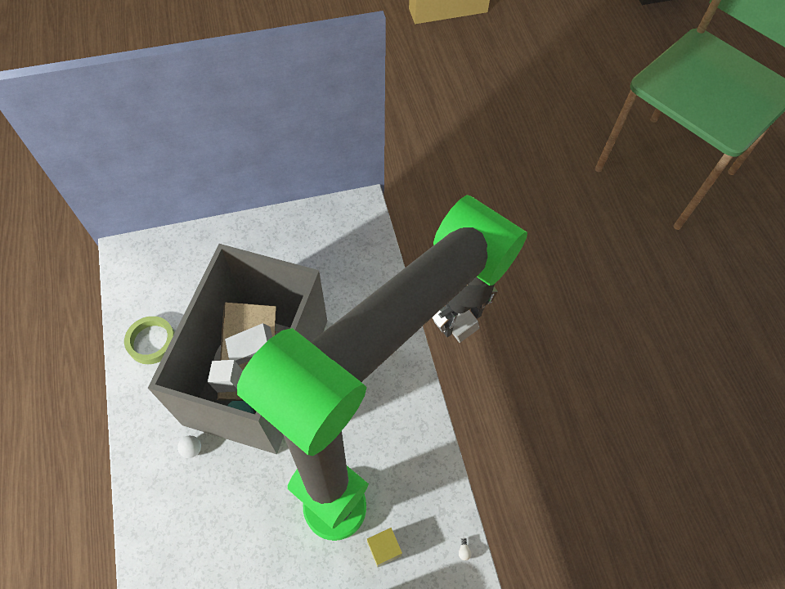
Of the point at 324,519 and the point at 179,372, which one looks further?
the point at 179,372

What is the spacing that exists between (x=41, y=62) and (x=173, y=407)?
2.37 metres

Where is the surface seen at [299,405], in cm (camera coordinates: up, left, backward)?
(-10.5, 8.8, -62.1)

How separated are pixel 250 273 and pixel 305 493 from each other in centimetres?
46.6

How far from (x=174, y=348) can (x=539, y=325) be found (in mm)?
1477

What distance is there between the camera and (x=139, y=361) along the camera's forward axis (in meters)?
1.36

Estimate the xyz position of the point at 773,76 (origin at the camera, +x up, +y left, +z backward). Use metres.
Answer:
(0.752, -1.316, -2.267)

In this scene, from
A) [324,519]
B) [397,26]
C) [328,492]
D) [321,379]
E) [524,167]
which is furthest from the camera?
[397,26]

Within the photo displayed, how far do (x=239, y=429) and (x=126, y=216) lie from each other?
1.944 feet

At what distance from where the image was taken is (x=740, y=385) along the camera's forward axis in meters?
2.23

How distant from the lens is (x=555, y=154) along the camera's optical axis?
2.68m

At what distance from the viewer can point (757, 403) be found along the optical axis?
86.61 inches

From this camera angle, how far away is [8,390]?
2177mm

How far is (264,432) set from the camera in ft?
3.75

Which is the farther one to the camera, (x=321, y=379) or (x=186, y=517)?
(x=186, y=517)

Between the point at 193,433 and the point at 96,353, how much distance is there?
3.720ft

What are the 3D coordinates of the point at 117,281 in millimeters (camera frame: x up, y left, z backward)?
(28, 607, -1449)

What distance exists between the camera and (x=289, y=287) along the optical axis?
4.260ft

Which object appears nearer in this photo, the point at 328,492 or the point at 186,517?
the point at 328,492

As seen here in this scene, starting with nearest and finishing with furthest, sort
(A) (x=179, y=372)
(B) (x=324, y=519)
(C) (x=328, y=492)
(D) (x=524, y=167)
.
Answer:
1. (C) (x=328, y=492)
2. (B) (x=324, y=519)
3. (A) (x=179, y=372)
4. (D) (x=524, y=167)

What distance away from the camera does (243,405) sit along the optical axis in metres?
1.29

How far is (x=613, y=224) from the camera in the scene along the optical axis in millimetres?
2525

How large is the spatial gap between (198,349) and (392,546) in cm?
51.2
